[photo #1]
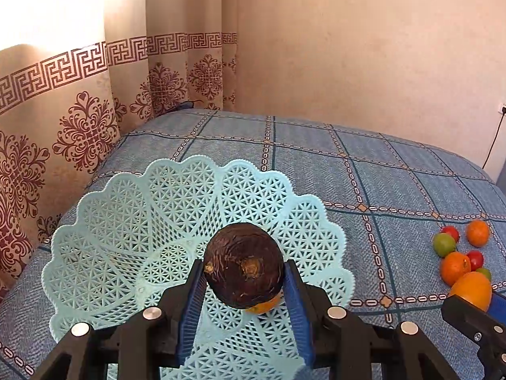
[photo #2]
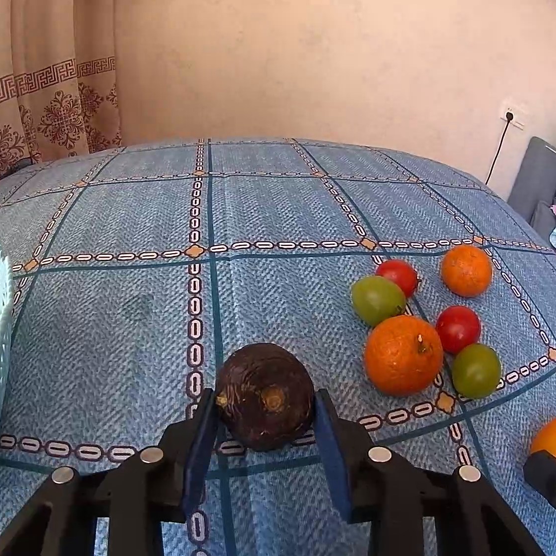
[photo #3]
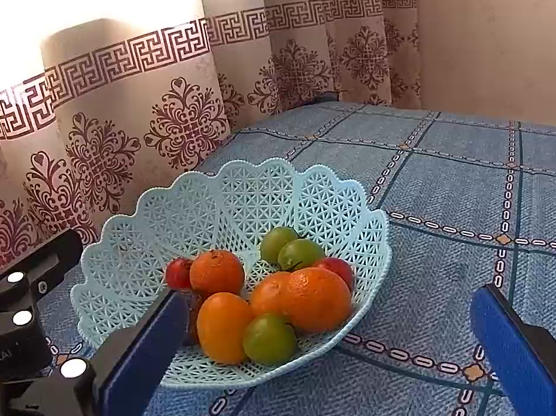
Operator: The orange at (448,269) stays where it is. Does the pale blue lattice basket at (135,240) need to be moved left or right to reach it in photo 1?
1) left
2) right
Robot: 2
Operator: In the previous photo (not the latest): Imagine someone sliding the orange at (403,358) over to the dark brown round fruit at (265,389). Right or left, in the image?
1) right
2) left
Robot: 2
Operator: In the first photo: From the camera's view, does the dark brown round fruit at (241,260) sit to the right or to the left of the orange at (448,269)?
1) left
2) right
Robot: 1
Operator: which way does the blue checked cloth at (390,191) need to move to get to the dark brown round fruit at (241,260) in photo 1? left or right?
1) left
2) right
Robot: 1
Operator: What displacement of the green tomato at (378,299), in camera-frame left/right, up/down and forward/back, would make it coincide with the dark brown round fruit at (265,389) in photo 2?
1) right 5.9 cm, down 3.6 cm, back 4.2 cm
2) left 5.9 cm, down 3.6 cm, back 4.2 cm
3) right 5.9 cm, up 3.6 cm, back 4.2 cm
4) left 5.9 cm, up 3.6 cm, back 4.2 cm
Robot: 2
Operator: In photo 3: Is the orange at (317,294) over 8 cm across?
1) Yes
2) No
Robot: 2
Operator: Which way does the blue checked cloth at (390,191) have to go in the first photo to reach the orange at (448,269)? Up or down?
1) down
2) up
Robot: 1
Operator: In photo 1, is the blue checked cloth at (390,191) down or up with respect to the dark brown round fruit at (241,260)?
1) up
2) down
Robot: 1
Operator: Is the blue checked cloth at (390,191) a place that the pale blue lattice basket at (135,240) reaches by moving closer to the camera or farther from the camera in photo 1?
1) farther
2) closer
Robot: 1
